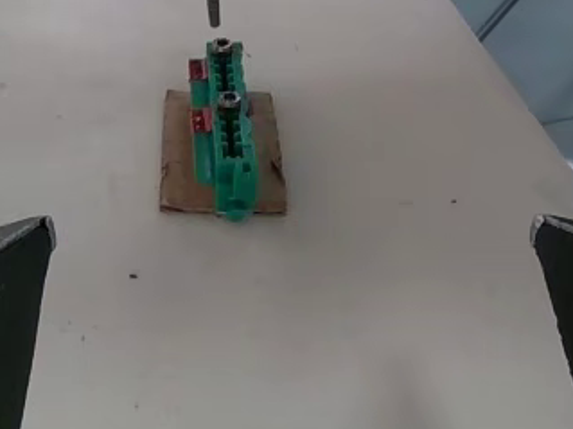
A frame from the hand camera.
What distance is the spot at (327, 306) from the camera at (millimetres)? Roughly is fine.
142
Next, the distance between the spot at (4, 322) and the spot at (250, 83). In millimetres, please. Roughly is fine.
120
Next: the spot at (72, 2) or the spot at (221, 289), which is closer to the camera?
spot at (221, 289)
I want to know how far the spot at (4, 322) is from the camera. In millimetres, please. Roughly is fine.
81
From this vantage point, how far off is the spot at (250, 83) (millimetres)? Roughly is fine.
188
